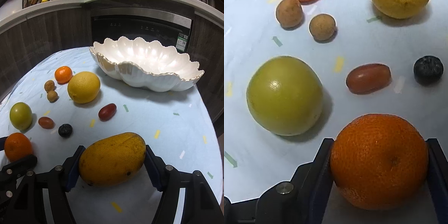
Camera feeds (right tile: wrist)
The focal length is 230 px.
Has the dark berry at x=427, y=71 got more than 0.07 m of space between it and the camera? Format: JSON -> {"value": true}
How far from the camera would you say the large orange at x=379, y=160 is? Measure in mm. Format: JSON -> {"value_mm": 93}
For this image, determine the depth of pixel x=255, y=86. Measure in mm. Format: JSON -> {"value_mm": 126}
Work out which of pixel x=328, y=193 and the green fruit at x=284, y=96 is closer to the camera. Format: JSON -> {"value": "pixel x=328, y=193"}
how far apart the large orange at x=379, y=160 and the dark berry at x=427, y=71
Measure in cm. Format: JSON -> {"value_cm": 8.2}
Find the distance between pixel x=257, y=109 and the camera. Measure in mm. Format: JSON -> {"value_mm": 127}
